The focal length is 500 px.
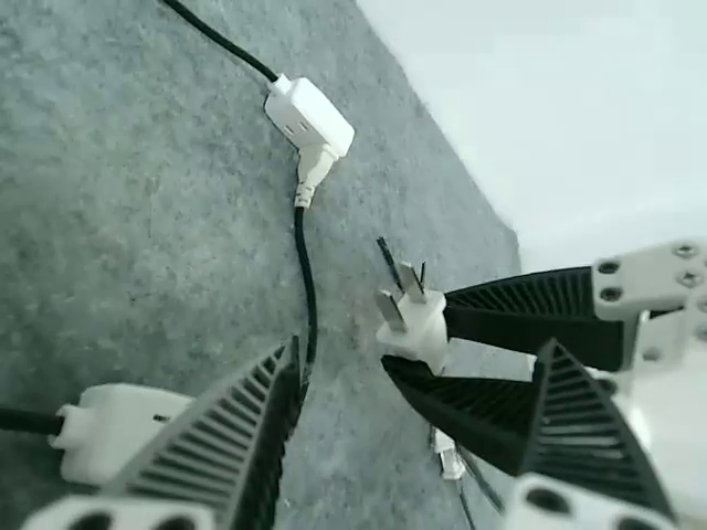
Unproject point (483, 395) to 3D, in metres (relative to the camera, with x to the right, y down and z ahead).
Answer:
(0.036, 0.035, 0.135)

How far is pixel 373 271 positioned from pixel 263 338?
0.399ft

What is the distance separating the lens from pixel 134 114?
19.8 cm

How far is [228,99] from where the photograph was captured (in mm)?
248

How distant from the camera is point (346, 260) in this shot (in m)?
0.309

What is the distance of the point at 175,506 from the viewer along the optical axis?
0.239 feet

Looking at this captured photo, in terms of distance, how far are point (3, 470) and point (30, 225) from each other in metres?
0.072

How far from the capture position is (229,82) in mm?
251

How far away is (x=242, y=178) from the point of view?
244 mm

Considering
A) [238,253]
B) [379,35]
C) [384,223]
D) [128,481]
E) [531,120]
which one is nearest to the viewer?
[128,481]

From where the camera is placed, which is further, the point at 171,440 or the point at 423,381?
the point at 423,381

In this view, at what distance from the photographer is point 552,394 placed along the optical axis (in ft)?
0.314

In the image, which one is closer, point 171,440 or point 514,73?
point 171,440

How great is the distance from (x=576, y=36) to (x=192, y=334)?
18.49 inches

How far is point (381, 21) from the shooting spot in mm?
444

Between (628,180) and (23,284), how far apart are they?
0.712 m

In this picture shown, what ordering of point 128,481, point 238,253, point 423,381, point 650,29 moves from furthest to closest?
point 650,29 → point 238,253 → point 423,381 → point 128,481

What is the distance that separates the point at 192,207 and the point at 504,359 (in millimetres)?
411

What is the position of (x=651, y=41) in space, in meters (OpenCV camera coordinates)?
(0.292, -0.219, 0.484)

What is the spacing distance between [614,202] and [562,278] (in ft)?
2.086

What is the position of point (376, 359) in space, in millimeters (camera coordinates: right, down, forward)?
(16, 58, 313)

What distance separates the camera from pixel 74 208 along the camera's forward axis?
0.170 meters
